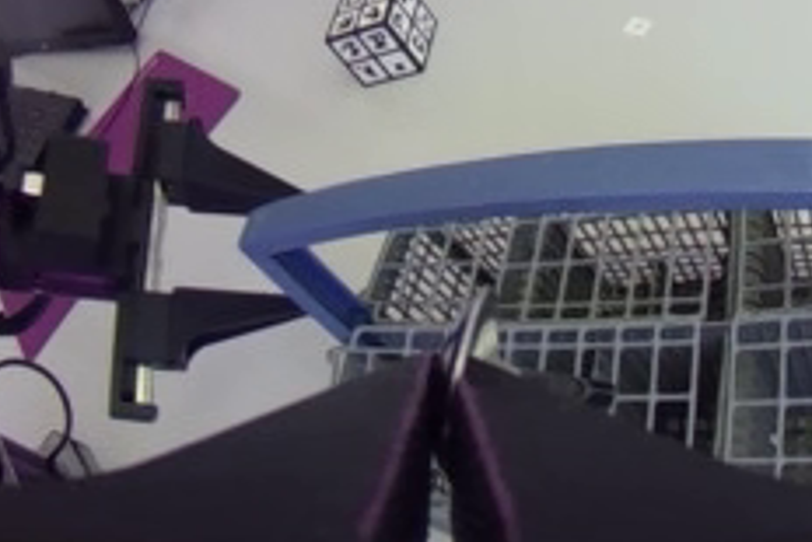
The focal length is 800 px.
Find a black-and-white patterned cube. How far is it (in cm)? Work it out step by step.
Position in the image: (386, 22)
Endpoints: (338, 54), (429, 9)
Size in the image = sqrt((429 - 338)^2 + (54 - 9)^2) = 102 px
Real size ≈ 8.3 cm
Depth = focal length * real size / size in the image = 800 * 8.3 / 102 = 65.1 cm
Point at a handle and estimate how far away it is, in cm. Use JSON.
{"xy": [673, 173], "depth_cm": 19.7}
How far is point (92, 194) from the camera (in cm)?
28.4
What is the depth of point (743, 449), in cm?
23.8
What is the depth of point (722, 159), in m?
0.194
